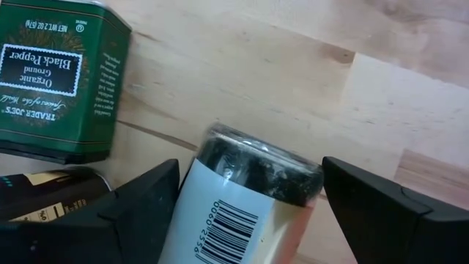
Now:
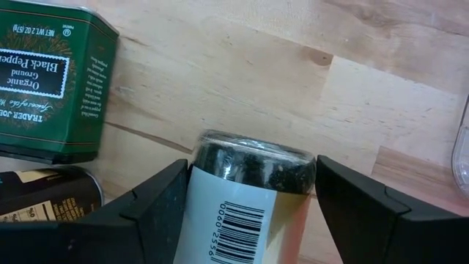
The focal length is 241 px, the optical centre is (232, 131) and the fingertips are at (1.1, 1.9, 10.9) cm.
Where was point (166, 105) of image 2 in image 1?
[179, 103]
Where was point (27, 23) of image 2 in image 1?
[40, 18]
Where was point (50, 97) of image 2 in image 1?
[62, 95]
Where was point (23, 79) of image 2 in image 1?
[36, 76]
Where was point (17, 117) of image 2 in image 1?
[30, 115]
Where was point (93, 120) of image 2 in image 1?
[105, 119]
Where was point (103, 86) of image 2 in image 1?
[116, 84]
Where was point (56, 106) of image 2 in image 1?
[69, 104]
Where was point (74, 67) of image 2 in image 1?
[87, 64]
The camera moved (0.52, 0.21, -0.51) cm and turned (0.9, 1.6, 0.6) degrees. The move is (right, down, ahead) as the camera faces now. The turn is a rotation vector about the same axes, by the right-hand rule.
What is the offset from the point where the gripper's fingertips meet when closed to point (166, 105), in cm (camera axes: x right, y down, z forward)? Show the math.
In image 1: (179, 103)
Lens distortion: small
With the camera's turn undone = (179, 103) rotated by (-0.9, -1.6, -0.6) degrees = (172, 107)
Parallax in x = 172 - 166 = 6 px, too small to triangulate
Depth by eye ≈ 14.6 cm
Right of the camera = (x - centre x) · depth / focal length = (166 - 232) · 14.6 / 241 = -4.0 cm
Down from the camera = (y - centre y) · depth / focal length = (105 - 131) · 14.6 / 241 = -1.6 cm
From the fingertips = (right, down, depth) - fingertips = (-4.0, -1.6, 14.6) - (1.1, 1.9, 10.9) = (-5.1, -3.5, 3.7) cm
Between the fingers? no
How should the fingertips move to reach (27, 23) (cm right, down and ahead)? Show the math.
In image 1: (40, 18)
Lens distortion: small
With the camera's turn undone = (40, 18) rotated by (-0.9, -1.6, -0.6) degrees = (29, 22)
Parallax in x = 29 - 27 = 2 px, too small to triangulate
Depth by eye ≈ 11.7 cm
Right of the camera ≈ -10.1 cm
Down from the camera ≈ -5.3 cm
From the fingertips = (right, down, depth) - fingertips = (-10.1, -5.3, 11.7) - (1.1, 1.9, 10.9) = (-11.2, -7.2, 0.8) cm
Between the fingers? no
